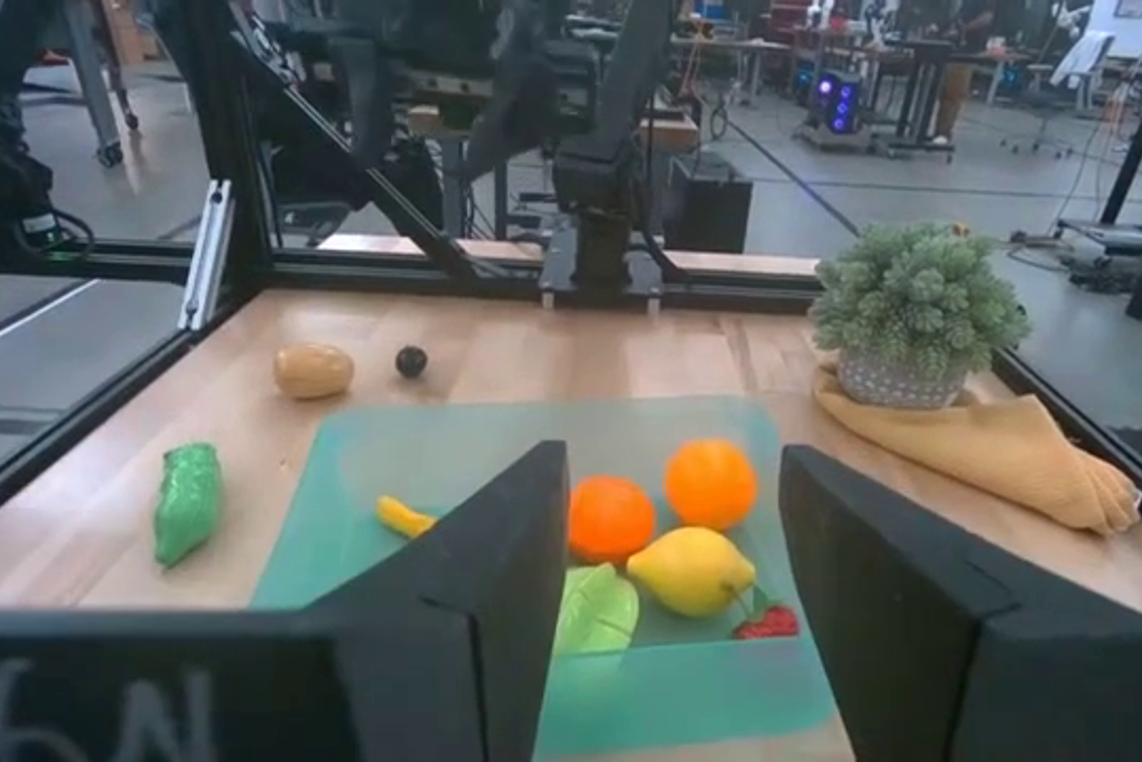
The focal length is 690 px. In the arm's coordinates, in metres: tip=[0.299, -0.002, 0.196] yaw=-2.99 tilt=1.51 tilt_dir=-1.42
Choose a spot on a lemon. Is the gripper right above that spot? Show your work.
Lemon: at (692, 568)
Going straight down, the gripper lands: below the picture
Offset right in the picture ≈ 0.039 m
Offset up in the picture ≈ 0.175 m
Picture right, in the arm's axes = (cos(yaw), sin(yaw)) = (cos(-2.99), sin(-2.99)) = (-0.989, -0.151)
Picture up, in the arm's axes = (-sin(yaw), cos(yaw)) = (0.151, -0.989)
Move = offset right · picture right + offset up · picture up = 0.039 · (-0.989, -0.151) + 0.175 · (0.151, -0.989) = (-0.012, -0.179) m
Goal = tip + move = (0.299, -0.002) + (-0.012, -0.179) = (0.287, -0.181) m
Length of the move = √((-0.012)² + (-0.179)²) = 0.179 m
Lined up (within 0.02 m)? 0.179 ≥ 0.02, so no
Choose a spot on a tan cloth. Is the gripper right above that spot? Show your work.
Tan cloth: at (995, 445)
Going straight down, the gripper lands: below the picture
Offset right in the picture ≈ 0.265 m
Offset up in the picture ≈ 0.317 m
Picture right, in the arm's axes = (cos(yaw), sin(yaw)) = (cos(-2.99), sin(-2.99)) = (-0.989, -0.151)
Picture up, in the arm's axes = (-sin(yaw), cos(yaw)) = (0.151, -0.989)
Move = offset right · picture right + offset up · picture up = 0.265 · (-0.989, -0.151) + 0.317 · (0.151, -0.989) = (-0.214, -0.354) m
Goal = tip + move = (0.299, -0.002) + (-0.214, -0.354) = (0.085, -0.356) m
Length of the move = √((-0.214)² + (-0.354)²) = 0.414 m
Lined up (within 0.02 m)? 0.414 ≥ 0.02, so no
